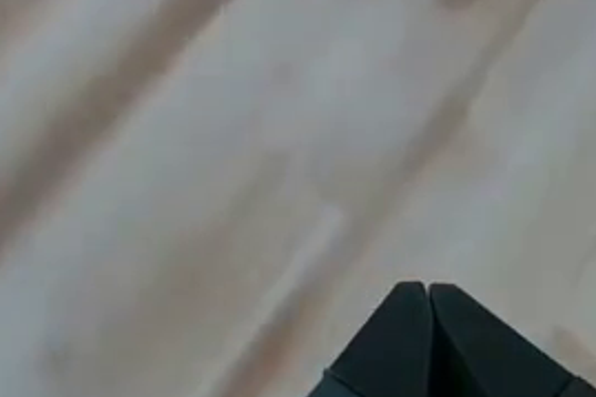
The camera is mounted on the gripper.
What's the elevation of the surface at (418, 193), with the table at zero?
0.0 centimeters.
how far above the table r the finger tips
16.7 centimeters.
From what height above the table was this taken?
27.2 centimeters.
